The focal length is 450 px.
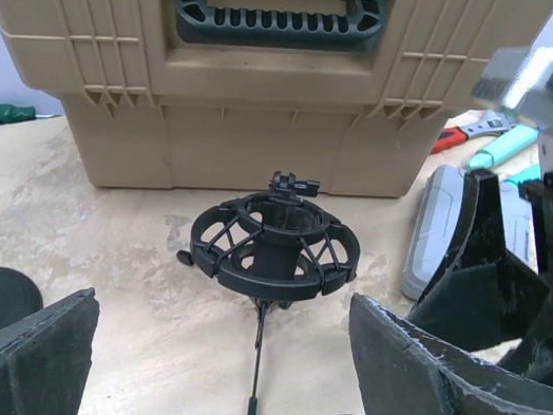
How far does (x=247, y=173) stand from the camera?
554 millimetres

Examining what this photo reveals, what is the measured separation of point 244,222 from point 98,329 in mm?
280

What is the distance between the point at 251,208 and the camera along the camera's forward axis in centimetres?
26.4

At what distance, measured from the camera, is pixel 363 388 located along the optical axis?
0.130 metres

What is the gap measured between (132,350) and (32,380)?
358 mm

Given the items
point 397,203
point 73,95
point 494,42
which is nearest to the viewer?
point 494,42

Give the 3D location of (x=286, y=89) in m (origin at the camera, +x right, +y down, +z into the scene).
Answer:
(0.008, -0.100, 0.390)

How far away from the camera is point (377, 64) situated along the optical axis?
14.74 inches

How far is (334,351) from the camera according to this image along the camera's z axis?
0.451 meters

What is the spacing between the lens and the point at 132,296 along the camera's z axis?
1.534ft

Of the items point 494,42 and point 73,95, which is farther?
point 73,95

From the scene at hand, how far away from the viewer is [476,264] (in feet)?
0.809

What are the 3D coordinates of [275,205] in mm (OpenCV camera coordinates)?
(-1, -1, 266)

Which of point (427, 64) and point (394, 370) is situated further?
point (427, 64)

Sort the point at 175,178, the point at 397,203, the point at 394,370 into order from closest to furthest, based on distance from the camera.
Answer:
1. the point at 394,370
2. the point at 175,178
3. the point at 397,203

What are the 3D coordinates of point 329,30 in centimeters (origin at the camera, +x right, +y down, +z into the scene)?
(3.4, -11.5, 30.3)

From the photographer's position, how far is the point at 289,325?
1.528ft

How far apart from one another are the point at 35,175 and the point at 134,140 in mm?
170

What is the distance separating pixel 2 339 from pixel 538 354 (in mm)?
166

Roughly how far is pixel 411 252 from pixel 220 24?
32.7 cm

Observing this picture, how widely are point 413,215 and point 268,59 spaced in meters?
0.311

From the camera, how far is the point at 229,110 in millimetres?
473

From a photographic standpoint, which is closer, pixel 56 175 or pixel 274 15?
pixel 274 15
